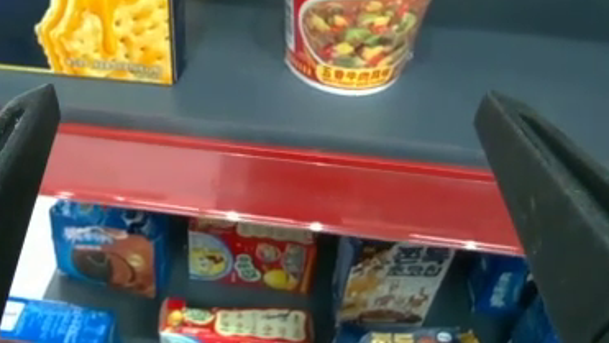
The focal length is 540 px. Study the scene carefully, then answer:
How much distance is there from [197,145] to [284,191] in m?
0.058

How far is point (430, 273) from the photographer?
0.691m

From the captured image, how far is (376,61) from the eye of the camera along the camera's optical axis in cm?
33.2

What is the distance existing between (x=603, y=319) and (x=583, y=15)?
1.362ft

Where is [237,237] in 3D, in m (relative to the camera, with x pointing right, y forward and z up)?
(-0.091, 0.706, -0.086)

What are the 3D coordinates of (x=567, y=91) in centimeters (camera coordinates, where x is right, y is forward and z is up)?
(16.3, 36.0, 5.1)

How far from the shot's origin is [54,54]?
12.86 inches

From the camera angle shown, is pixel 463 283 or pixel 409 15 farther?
pixel 463 283

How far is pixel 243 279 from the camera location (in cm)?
75.1

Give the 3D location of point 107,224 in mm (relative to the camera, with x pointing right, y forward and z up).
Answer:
(-253, 664, -68)

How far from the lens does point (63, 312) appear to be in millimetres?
584

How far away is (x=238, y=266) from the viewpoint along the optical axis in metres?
0.737

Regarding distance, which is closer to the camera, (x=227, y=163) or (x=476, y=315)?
(x=227, y=163)

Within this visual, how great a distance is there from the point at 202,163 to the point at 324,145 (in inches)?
2.84

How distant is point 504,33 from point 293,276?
0.447 m

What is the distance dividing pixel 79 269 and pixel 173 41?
0.504 m

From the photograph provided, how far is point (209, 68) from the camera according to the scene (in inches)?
13.76

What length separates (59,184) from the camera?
0.324 m

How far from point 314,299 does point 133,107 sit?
19.79 inches

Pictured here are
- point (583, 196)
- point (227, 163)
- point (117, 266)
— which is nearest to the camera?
point (583, 196)

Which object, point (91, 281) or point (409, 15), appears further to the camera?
point (91, 281)

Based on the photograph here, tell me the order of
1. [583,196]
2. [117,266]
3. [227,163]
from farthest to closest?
[117,266] → [227,163] → [583,196]

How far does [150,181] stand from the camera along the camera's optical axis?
32.2cm
